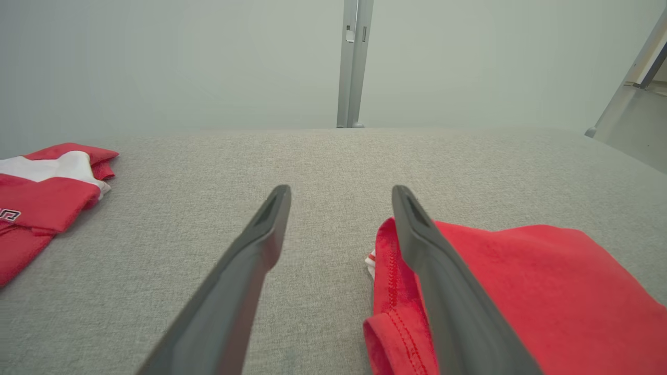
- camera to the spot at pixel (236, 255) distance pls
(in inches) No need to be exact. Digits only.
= 3
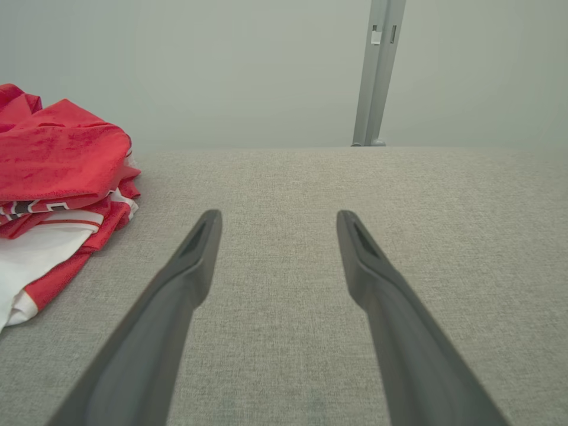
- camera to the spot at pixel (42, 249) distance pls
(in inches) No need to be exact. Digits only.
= 8
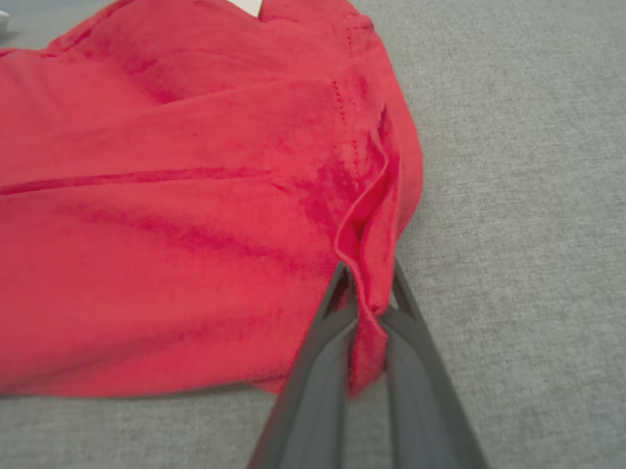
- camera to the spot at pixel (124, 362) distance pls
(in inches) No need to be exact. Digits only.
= 4
